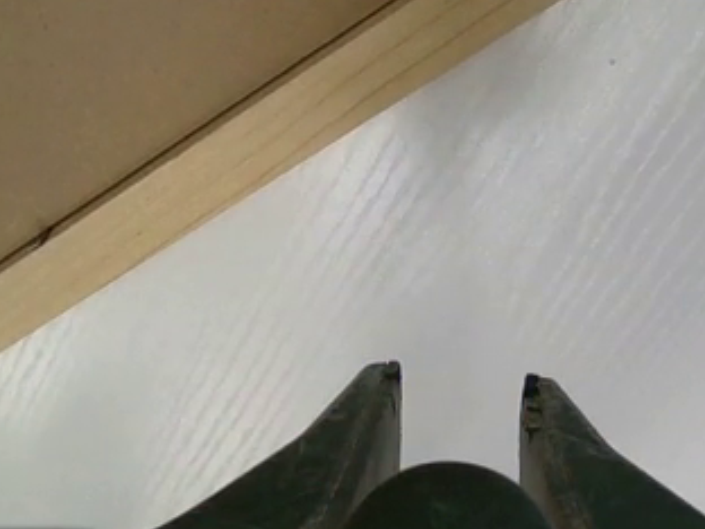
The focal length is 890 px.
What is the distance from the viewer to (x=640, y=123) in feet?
0.619

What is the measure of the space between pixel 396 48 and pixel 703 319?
10.7cm

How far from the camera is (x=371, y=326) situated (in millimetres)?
223

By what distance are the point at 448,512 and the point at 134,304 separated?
145 mm

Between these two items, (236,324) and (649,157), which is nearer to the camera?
(649,157)

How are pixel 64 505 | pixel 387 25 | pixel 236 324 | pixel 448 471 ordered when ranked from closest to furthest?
pixel 448 471 < pixel 387 25 < pixel 236 324 < pixel 64 505

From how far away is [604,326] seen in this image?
220 mm

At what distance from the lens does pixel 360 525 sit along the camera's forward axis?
88 millimetres

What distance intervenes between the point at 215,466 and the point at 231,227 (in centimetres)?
8.1

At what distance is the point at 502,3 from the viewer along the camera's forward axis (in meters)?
0.171

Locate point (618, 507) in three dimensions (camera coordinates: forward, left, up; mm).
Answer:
(84, -26, -24)

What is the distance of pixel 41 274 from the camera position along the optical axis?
0.690 feet

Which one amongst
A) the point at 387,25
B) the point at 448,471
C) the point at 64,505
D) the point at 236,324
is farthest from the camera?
the point at 64,505

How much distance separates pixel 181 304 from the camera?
0.219 m

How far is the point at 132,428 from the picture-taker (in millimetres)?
245

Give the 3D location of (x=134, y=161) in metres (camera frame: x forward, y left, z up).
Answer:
(0.196, 0.046, 0.022)

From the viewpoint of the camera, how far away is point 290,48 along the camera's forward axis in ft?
0.591

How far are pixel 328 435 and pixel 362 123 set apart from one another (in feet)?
0.298

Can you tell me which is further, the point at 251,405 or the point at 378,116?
the point at 251,405

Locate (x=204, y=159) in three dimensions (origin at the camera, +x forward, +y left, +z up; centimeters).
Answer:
(18.9, 3.0, 2.2)

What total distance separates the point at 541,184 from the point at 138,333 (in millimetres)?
104

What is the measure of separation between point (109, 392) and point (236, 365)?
0.034 m

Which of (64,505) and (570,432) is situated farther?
(64,505)
